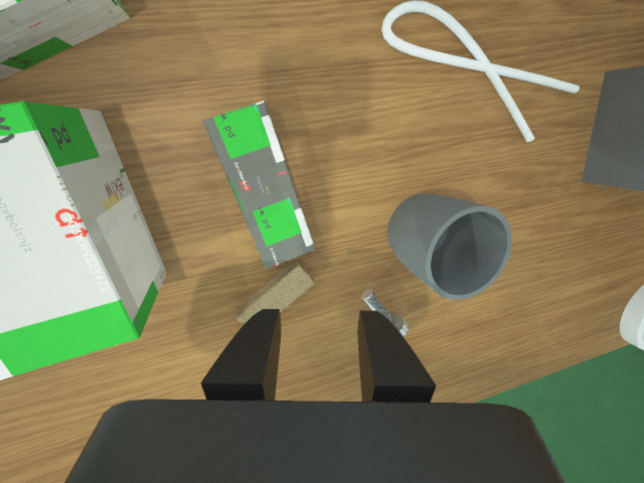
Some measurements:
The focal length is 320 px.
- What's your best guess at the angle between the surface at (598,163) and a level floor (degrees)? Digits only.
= 90
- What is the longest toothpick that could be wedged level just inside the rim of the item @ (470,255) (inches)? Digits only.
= 2
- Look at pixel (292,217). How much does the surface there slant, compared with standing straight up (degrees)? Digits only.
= 90
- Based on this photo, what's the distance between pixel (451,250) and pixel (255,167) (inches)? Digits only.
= 6
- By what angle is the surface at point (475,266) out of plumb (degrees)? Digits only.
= 1
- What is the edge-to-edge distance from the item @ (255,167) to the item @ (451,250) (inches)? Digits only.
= 2
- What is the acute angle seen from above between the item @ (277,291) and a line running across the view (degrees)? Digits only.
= 37
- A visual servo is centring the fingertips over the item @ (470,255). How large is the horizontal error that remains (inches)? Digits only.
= 4
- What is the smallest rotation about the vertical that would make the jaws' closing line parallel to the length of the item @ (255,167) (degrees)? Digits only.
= 72
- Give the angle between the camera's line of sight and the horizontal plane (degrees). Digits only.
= 65
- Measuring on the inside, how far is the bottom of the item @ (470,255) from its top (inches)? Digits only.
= 2
